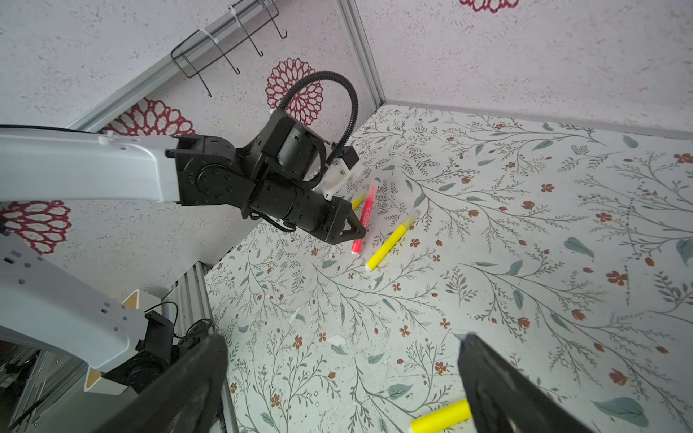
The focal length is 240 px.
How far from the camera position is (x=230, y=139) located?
24.60 inches

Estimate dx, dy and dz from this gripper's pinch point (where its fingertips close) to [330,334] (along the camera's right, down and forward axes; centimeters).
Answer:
(-2.0, 13.4, 28.9)

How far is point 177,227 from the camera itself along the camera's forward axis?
629 millimetres

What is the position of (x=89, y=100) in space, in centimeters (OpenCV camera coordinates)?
(-49.0, -19.8, 46.4)

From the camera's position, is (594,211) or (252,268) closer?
(594,211)

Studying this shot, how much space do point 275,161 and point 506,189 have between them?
0.37 meters

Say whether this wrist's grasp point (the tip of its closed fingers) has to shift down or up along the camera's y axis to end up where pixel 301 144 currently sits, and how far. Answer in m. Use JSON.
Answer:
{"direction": "up", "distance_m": 0.123}

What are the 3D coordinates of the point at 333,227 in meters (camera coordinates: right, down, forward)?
(-0.015, 0.024, 0.349)

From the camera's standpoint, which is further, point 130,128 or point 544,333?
point 130,128

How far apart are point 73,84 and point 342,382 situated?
673 millimetres

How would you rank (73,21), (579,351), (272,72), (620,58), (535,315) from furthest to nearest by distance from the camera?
(272,72) > (73,21) > (620,58) > (535,315) > (579,351)

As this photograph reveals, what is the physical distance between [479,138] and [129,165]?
55.9 centimetres

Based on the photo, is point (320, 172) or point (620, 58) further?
point (620, 58)

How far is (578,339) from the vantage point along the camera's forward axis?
0.846 ft

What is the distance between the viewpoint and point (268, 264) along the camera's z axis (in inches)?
21.61

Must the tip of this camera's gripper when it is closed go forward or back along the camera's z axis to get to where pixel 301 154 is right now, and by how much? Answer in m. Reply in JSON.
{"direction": "forward", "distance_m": 0.195}

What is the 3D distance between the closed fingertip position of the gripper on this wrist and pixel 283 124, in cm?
24.0

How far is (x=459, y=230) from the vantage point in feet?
1.29

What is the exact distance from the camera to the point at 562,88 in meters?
0.43

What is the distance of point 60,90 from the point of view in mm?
439

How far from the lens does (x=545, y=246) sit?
0.33 metres

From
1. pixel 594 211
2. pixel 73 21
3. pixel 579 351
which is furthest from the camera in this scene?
pixel 73 21

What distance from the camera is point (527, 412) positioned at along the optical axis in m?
0.06

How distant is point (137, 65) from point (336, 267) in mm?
547

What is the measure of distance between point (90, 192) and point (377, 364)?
0.37 metres

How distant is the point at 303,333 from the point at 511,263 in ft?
1.09

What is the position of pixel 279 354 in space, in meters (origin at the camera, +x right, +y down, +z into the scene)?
(-0.108, 0.224, 0.402)
